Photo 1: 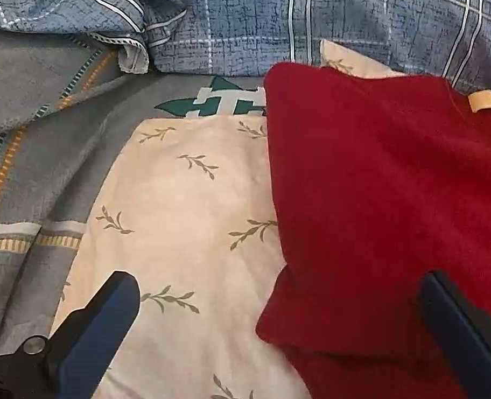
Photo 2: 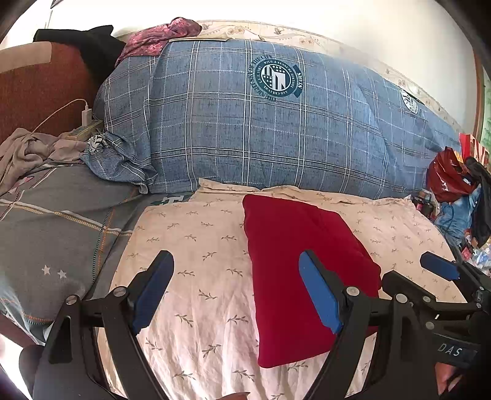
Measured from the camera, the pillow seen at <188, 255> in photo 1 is 148 millimeters away.
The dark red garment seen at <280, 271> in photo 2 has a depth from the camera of 208 millimeters.
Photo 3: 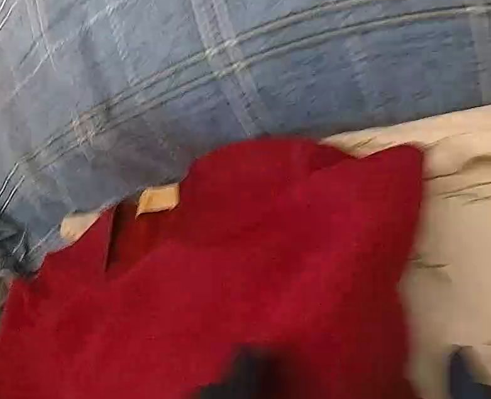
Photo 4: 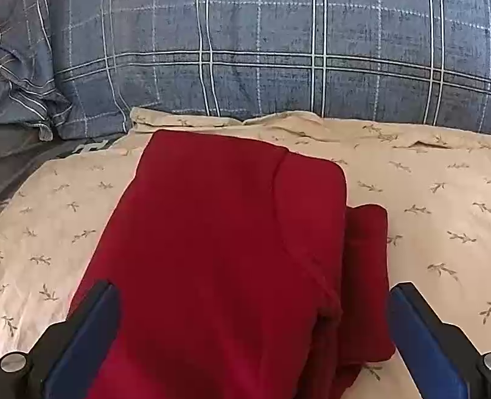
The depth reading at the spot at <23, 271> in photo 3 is 473 millimeters.
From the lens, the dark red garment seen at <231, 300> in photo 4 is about 199 millimeters away.
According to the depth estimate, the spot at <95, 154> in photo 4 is 477 millimeters from the camera.
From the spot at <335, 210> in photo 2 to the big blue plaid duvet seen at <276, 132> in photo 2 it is 252 millimeters.
